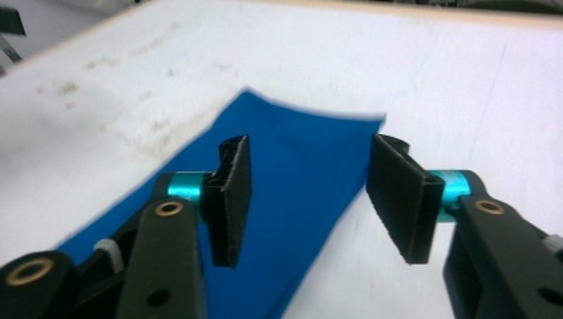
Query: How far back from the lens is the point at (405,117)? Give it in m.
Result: 0.267
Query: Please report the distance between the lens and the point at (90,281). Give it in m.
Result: 0.062
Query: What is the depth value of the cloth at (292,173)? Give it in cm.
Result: 23.7
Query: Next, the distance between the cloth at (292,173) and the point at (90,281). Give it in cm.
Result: 18.3
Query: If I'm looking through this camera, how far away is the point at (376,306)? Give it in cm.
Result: 16.6
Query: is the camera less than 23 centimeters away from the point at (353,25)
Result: no
